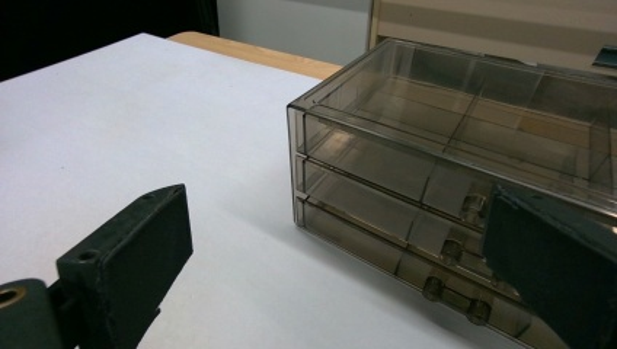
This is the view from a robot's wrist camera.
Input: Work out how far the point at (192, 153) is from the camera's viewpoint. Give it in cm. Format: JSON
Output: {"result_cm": 31.2}
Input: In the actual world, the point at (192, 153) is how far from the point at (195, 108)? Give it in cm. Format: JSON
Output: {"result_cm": 8.9}
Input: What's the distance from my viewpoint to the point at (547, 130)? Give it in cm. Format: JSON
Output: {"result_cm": 20.4}
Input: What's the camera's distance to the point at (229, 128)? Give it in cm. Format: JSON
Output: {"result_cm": 34.4}
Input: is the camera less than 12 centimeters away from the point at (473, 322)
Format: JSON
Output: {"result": false}
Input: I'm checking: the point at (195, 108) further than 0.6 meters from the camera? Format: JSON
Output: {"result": false}
